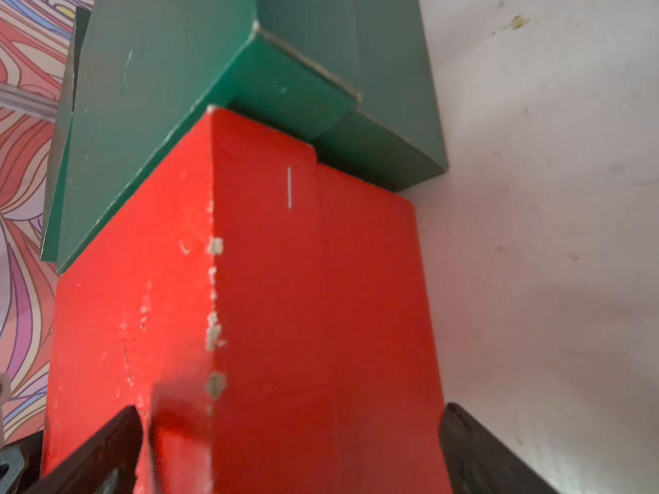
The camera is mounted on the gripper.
How much left-right adjustment before the fingers are lined up with the red lid at 134,329, in centimetres?

left: 6.2

how far is the red lid at 134,329 in front of gripper along the direction its pointing
Measure in centimetres. Leave out the unit.

2.9

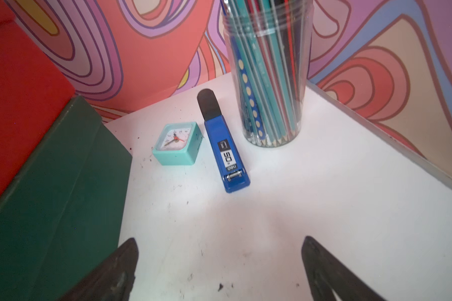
How much left-right adjustment before the fingers are lined up with the mint clock at 177,145, in centimetres?

left: 6.7

how far is the mint clock at 177,145 in front of gripper along the direction its pointing
Measure in centimetres. Leave out the unit.

16.3

